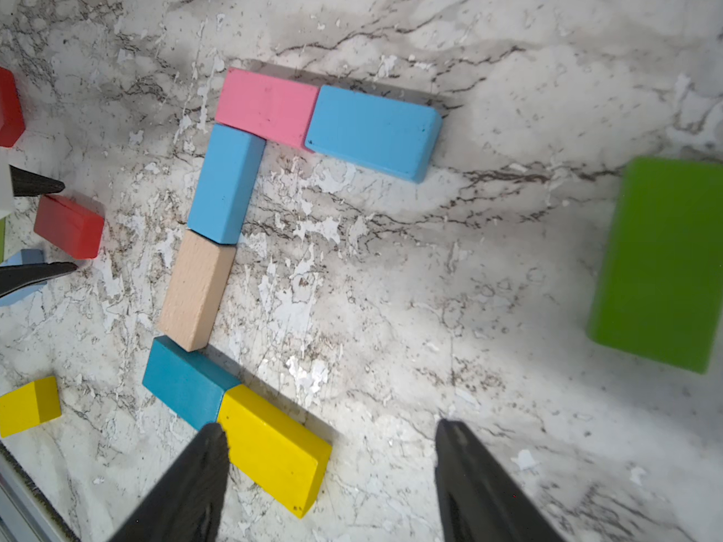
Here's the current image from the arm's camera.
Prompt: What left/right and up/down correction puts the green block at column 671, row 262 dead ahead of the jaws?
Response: 0.110 metres to the right / 0.028 metres up.

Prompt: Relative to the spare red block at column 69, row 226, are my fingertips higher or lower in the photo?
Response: Lower.

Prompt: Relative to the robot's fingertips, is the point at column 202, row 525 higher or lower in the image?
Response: Lower.

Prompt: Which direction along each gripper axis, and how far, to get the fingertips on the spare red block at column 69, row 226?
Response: 0.183 metres to the left / 0.025 metres down / 0.175 metres forward.

